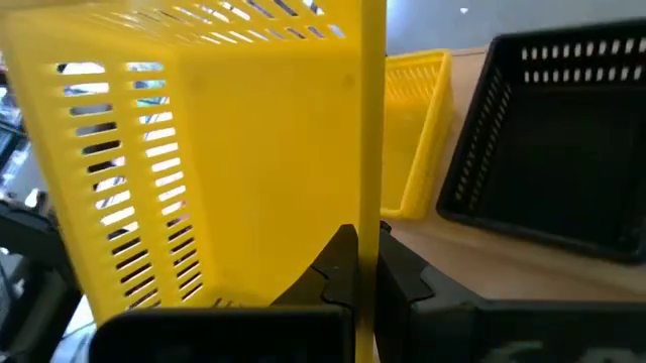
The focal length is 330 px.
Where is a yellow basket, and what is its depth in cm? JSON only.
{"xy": [416, 117], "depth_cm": 38.7}
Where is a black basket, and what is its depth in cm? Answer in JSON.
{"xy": [546, 180], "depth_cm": 29.4}
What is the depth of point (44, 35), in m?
0.143
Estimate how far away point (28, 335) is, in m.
0.694
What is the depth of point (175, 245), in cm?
20.6
